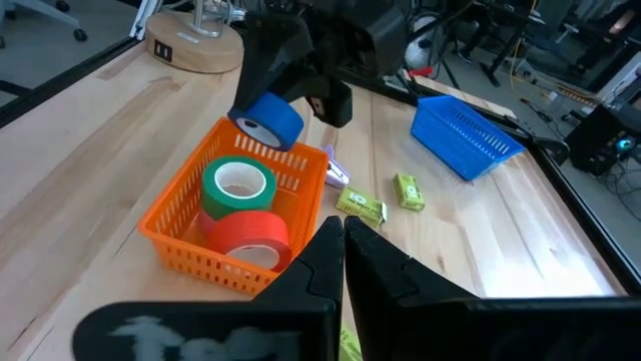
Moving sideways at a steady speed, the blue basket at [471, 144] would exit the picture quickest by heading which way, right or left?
right

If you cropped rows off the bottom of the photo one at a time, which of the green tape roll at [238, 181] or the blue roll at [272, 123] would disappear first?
the green tape roll

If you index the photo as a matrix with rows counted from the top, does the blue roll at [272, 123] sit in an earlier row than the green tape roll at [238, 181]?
yes

